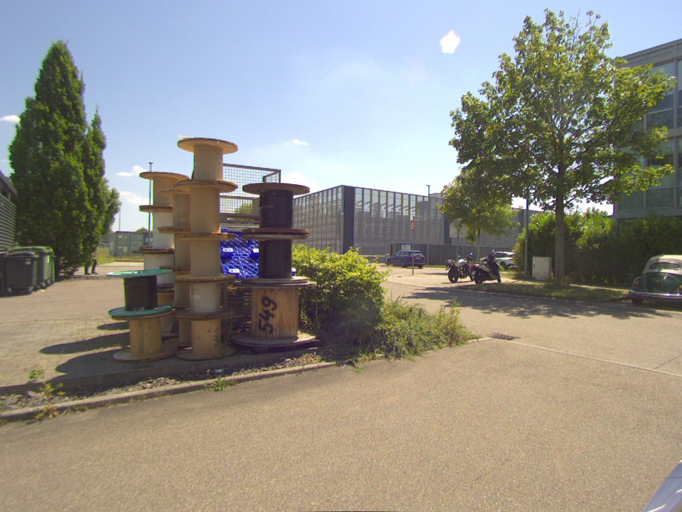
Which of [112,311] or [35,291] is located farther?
[35,291]

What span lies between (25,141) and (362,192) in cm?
3855

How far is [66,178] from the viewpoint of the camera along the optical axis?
16.8 metres

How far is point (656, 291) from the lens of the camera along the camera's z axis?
11609 mm

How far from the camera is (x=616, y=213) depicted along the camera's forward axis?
69.8 ft

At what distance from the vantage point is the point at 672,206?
19.3 metres

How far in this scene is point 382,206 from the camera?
53678mm

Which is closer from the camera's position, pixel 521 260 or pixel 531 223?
pixel 531 223

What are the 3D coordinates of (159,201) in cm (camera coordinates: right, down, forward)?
(-303, -87, 716)

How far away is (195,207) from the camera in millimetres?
5749

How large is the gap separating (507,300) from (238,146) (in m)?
9.54

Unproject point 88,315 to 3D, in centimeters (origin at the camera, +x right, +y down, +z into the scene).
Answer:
(-521, 118, 895)

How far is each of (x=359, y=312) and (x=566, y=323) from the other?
17.3ft

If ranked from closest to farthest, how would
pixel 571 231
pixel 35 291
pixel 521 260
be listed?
1. pixel 35 291
2. pixel 571 231
3. pixel 521 260

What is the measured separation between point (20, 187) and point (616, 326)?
64.8 ft

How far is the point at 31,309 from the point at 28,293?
3.74 meters

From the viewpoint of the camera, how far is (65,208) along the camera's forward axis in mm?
16744

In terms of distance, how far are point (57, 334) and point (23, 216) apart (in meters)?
13.4

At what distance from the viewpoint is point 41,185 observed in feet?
54.4

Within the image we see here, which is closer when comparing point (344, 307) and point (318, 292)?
point (344, 307)

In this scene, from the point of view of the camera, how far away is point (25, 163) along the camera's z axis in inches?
652

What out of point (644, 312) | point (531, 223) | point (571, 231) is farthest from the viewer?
point (531, 223)

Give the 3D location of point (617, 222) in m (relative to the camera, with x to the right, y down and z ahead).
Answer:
(13.21, -1.51, 19.76)
